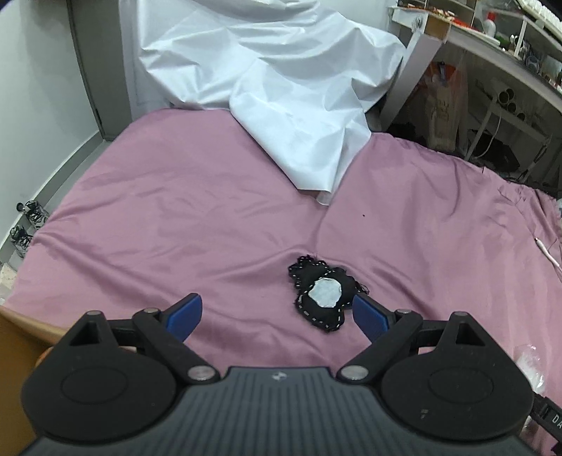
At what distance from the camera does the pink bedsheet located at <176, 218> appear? The depth at the pink bedsheet located at <176, 218> is 11.1 in.
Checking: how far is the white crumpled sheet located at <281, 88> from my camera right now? Measured from the camera, the white crumpled sheet located at <281, 88> is 17.4 in away.
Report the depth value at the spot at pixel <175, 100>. Seen from the camera, the spot at pixel <175, 100> lies at a depth of 16.5 in.
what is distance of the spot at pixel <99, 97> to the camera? Measured from the camera, the spot at pixel <99, 97> is 39.5 in away.
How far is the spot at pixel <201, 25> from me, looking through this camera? The spot at pixel <201, 25> sits 16.7 in from the camera.
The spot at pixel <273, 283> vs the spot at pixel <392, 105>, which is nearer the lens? For the spot at pixel <273, 283> versus the spot at pixel <392, 105>, closer to the camera is the spot at pixel <273, 283>.
